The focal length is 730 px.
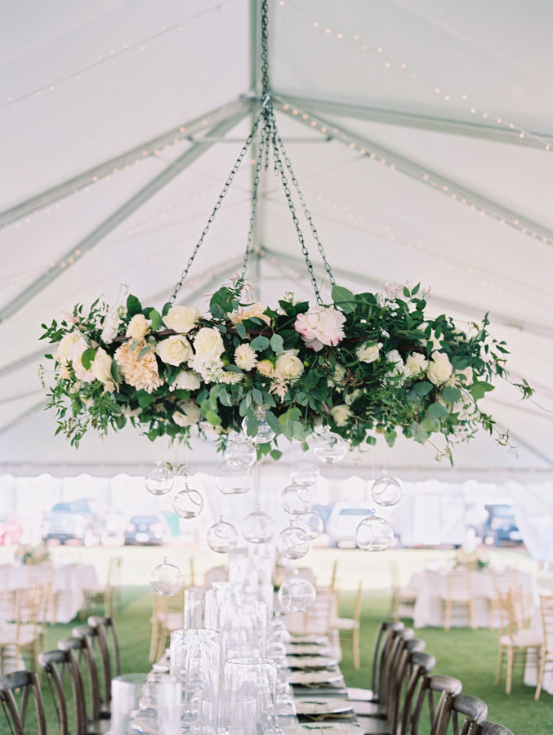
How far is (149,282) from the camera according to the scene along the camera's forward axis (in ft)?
19.0

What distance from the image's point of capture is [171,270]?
18.5 feet

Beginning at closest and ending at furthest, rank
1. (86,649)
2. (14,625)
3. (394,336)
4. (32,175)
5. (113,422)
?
(394,336)
(113,422)
(32,175)
(86,649)
(14,625)

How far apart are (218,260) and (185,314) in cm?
380

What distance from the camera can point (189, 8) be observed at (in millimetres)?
2959

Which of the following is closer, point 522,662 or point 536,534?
point 522,662

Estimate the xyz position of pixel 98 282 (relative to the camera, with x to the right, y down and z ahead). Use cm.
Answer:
(-131, -62, 535)

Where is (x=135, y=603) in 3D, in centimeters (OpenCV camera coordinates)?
(-222, 372, 1141)

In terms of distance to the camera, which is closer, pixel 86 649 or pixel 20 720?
pixel 20 720

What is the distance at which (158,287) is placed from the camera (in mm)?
5953

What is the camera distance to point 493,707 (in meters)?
6.10

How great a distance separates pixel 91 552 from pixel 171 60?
56.7ft

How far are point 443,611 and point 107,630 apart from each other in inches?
171

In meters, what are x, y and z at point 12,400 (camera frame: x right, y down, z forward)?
(-2.65, 0.33, 7.30)

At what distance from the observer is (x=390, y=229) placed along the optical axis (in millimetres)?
4641

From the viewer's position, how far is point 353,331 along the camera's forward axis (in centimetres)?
225

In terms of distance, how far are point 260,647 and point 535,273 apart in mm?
2753

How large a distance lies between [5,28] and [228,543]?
2146 mm

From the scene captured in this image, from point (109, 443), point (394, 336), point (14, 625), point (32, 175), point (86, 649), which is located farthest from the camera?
point (109, 443)

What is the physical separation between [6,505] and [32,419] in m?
7.83

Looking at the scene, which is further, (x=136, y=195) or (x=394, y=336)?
(x=136, y=195)

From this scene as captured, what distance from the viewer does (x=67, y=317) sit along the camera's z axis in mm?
2398

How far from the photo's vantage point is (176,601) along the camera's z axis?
8.38 metres
